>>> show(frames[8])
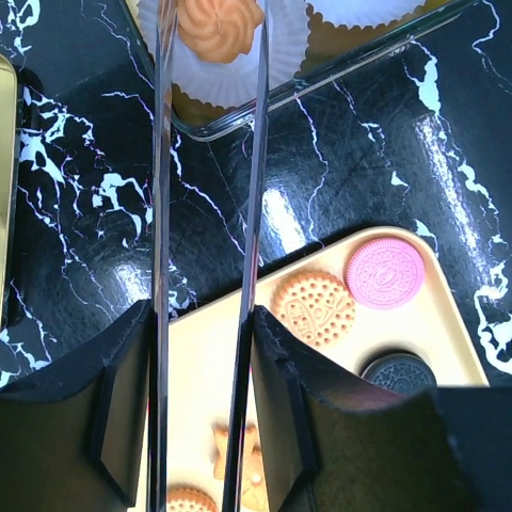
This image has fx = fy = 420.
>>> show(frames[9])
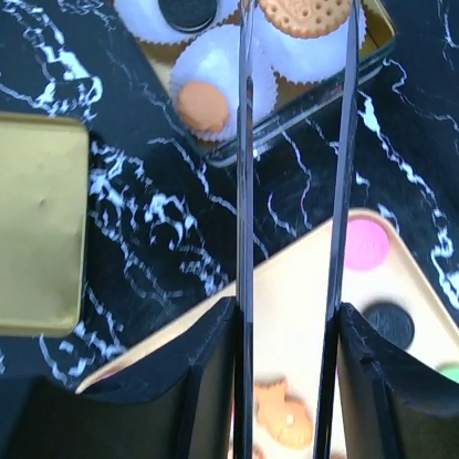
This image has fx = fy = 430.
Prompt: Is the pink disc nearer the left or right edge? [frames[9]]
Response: right

